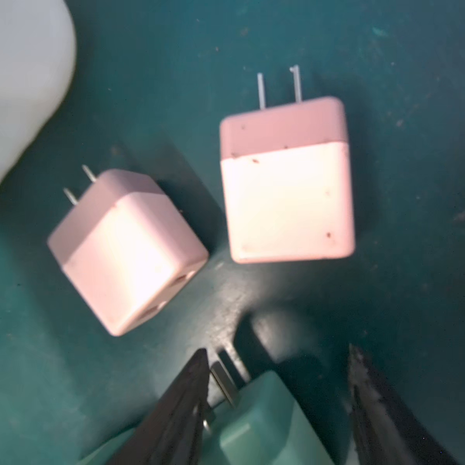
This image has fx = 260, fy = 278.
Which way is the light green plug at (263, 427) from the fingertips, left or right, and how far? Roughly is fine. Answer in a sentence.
That's 7 mm left.
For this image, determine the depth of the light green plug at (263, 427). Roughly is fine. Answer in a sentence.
That's 80 mm.
